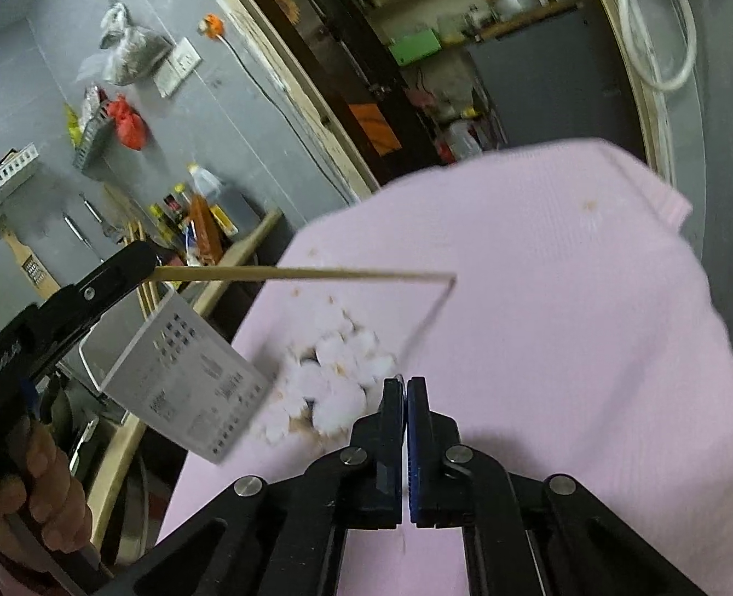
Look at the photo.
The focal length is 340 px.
Which one is deeper in the image, pixel [440, 430] or pixel [357, 398]? Answer: Of pixel [357, 398] and pixel [440, 430], the camera is farther from pixel [357, 398].
Estimate the camera's range to pixel [366, 61]. No need to be exact. Answer: Seen from the camera, pixel [366, 61] lies at a depth of 125 cm.
From this vantage point, how far off is pixel [636, 124]? No need to be exact. Answer: In camera coordinates, pixel [636, 124] has a depth of 53 cm.
In terms of depth, which comes first from the camera: pixel [386, 127] or pixel [146, 322]? Answer: Between pixel [386, 127] and pixel [146, 322], the one that comes first in depth is pixel [146, 322].
How far away does pixel [668, 372] sit from the point where this was shot? No need to be exact. Answer: From the viewpoint of this photo, pixel [668, 372] is 12 cm away.
From pixel [386, 127], how far is pixel [146, 322]? No need to be exact. Answer: The straight-line distance between pixel [386, 127] and pixel [146, 322] is 144 cm.
